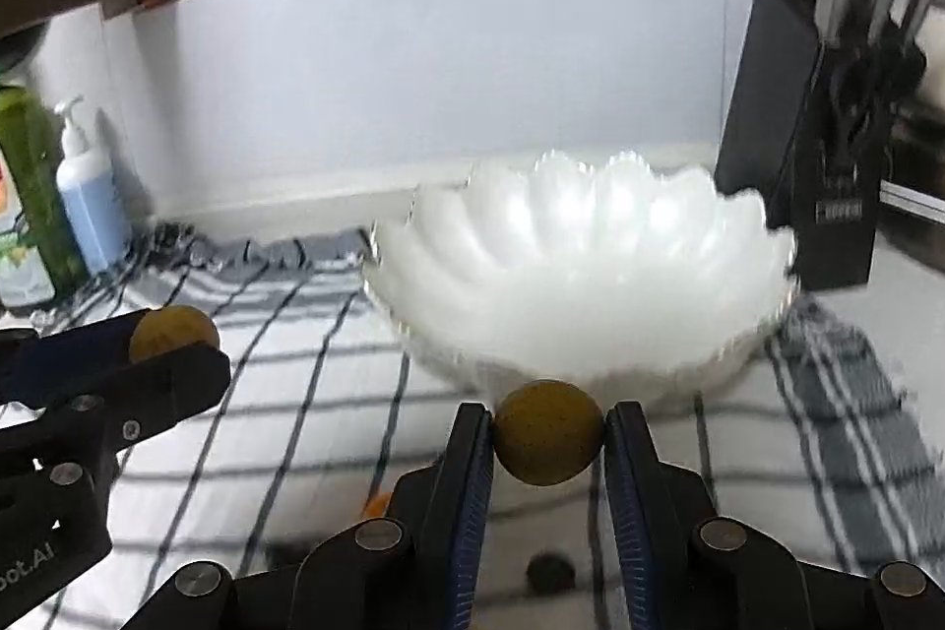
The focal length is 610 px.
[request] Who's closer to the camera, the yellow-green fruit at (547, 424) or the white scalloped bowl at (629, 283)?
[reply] The yellow-green fruit.
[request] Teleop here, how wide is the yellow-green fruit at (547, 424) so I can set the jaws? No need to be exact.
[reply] 2 centimetres.
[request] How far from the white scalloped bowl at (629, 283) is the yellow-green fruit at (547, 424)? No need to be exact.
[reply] 35 centimetres.
